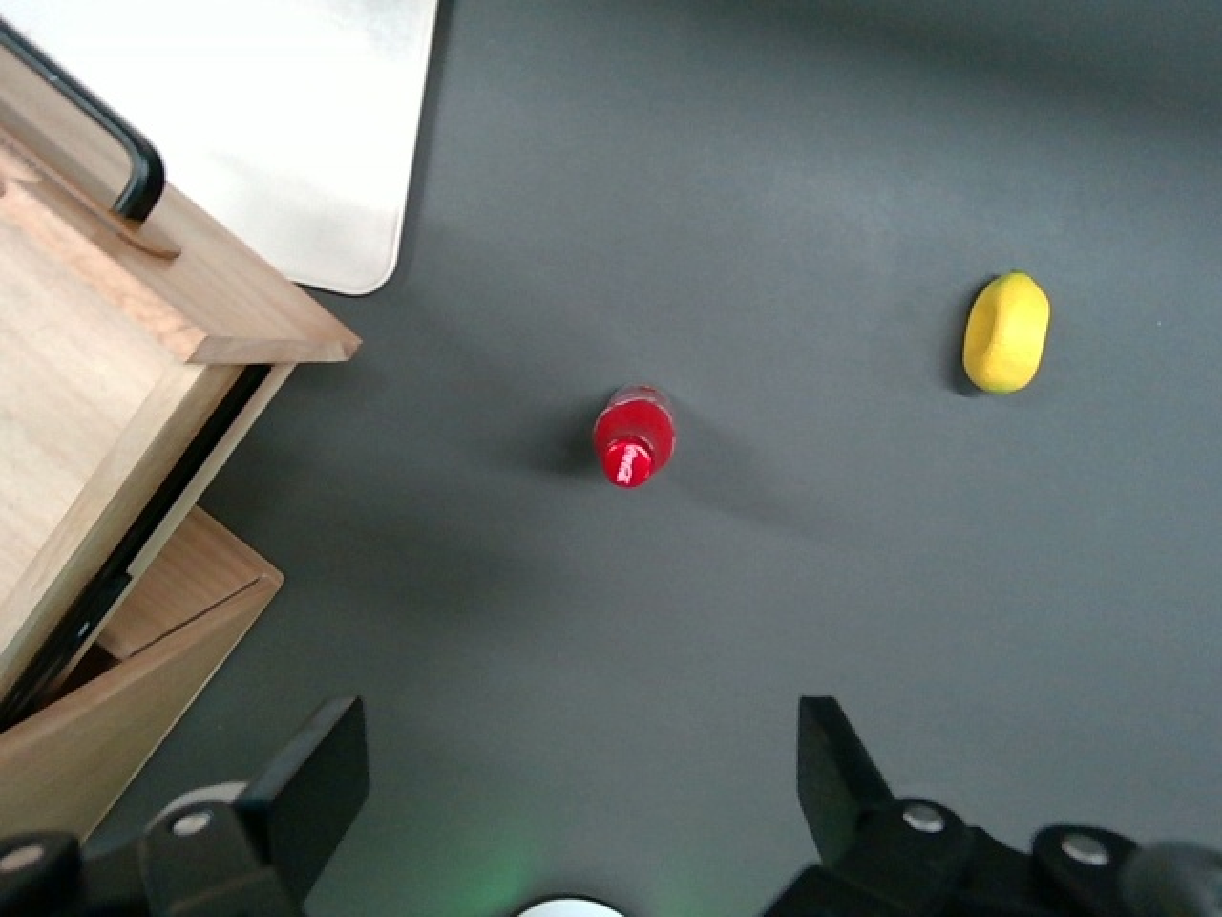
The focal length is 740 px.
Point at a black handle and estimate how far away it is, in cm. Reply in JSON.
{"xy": [138, 199], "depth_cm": 31.0}
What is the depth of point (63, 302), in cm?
31.3
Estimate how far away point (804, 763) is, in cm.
14.6
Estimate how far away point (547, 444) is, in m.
0.594
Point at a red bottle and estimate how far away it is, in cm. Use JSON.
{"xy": [634, 428], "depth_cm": 43.0}
